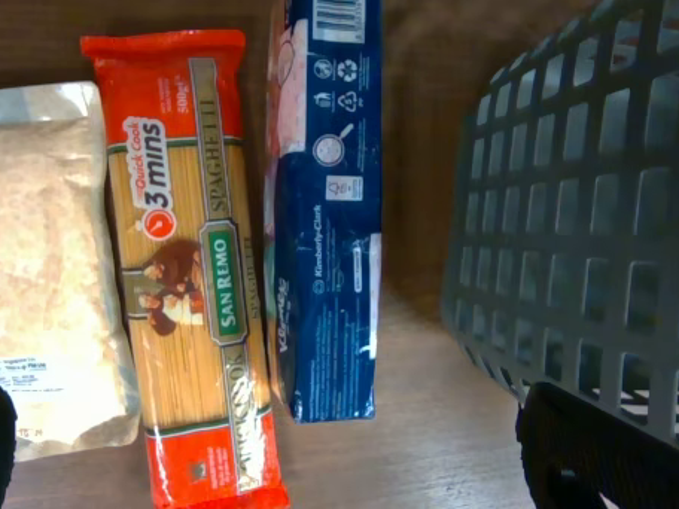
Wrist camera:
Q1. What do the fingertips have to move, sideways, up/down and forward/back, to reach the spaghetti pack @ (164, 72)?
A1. That's 7.2 centimeters left, 3.6 centimeters up and 24.0 centimeters forward.

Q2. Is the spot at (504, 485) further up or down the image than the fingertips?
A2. In the image, the spot at (504, 485) appears further down.

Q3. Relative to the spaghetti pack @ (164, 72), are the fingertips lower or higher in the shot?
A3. The fingertips are lower in the shot.

